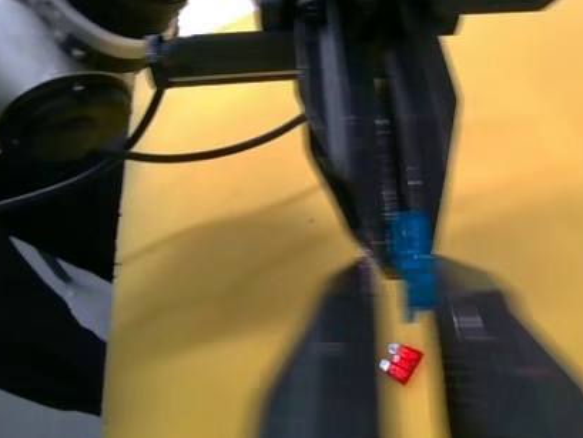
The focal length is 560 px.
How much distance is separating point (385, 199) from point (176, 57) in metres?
0.079

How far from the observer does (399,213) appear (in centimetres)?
9.8

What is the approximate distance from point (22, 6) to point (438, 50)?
21.6 centimetres

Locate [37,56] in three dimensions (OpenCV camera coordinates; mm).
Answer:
(-115, -74, 268)

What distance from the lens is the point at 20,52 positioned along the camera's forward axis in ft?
0.878

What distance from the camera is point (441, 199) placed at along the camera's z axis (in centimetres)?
10.8

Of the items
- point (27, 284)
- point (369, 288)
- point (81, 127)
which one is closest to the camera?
point (369, 288)

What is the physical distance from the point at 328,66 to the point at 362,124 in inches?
0.82

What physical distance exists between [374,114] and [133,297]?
0.962 ft

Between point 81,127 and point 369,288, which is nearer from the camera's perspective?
point 369,288

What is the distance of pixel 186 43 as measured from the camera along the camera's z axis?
0.154 meters

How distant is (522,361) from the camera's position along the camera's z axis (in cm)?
6.6

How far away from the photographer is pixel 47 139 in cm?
28.7

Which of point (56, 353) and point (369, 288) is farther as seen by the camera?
point (56, 353)

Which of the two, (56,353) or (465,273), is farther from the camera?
(56,353)

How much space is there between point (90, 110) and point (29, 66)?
32mm

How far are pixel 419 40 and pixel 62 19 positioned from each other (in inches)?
7.46

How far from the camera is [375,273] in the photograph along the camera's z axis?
0.096 m

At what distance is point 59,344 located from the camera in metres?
0.866

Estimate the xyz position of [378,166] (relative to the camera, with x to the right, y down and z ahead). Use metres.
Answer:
(0.017, -0.010, 0.111)

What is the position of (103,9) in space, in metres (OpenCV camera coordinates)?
(-0.082, -0.092, 0.256)

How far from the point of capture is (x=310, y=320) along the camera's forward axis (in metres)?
0.081

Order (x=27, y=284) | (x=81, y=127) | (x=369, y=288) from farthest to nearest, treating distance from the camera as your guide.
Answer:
(x=27, y=284) > (x=81, y=127) > (x=369, y=288)
